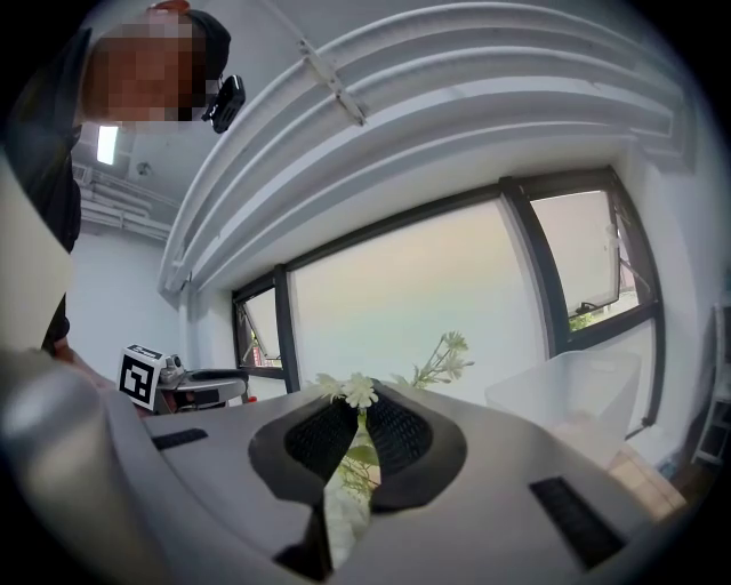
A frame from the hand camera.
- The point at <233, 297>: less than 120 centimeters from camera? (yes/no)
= No
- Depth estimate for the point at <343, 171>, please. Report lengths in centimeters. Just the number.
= 78.5
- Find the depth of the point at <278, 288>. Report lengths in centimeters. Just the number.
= 128.0
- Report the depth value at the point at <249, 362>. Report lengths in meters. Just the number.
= 1.564
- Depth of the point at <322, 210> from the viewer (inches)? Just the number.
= 31.8
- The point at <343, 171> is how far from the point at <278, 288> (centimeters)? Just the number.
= 96.3
